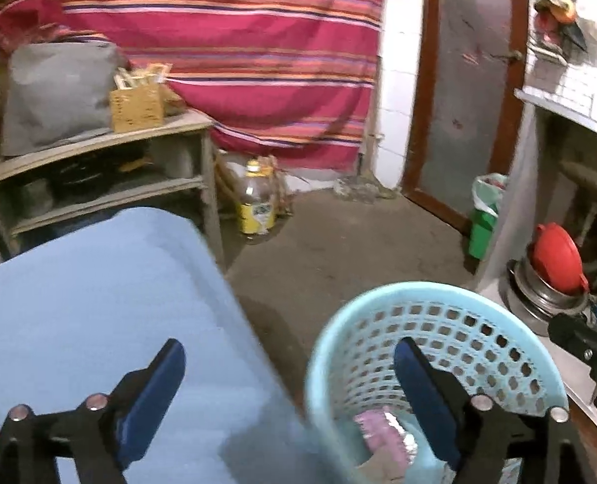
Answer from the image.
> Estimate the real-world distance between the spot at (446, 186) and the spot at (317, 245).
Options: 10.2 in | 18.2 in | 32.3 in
32.3 in
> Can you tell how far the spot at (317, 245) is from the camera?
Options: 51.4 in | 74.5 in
51.4 in
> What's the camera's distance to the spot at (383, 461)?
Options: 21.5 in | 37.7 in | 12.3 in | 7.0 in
12.3 in
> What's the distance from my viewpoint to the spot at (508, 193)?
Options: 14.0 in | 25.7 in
25.7 in
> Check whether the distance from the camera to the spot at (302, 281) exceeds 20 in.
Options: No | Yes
Yes
